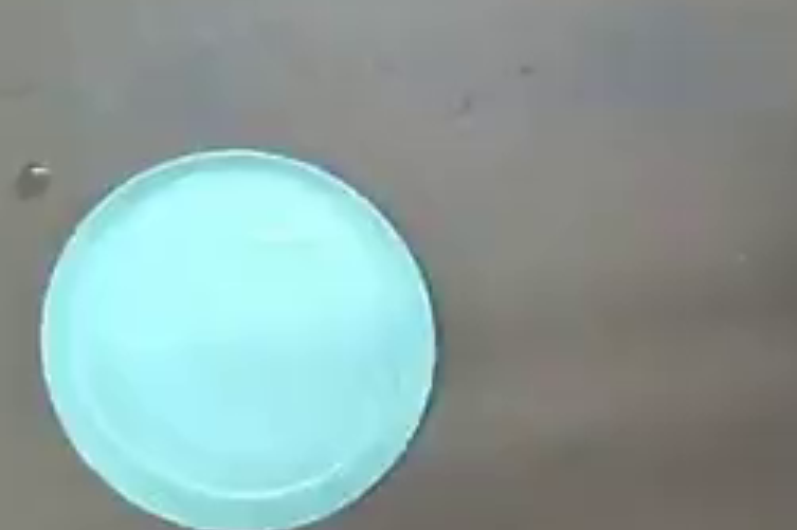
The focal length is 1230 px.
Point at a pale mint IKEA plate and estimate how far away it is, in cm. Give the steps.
Location: (239, 309)
Endpoints: (42, 342), (433, 342)
Span in pixels = 433 - 42 = 391 px
Physical span ≈ 18.3 cm
Depth = focal length * physical span / span in pixels = 1230 * 18.3 / 391 = 57.6 cm
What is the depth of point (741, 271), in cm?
60.4
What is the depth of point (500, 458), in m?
0.61
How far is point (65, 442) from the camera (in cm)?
60.1
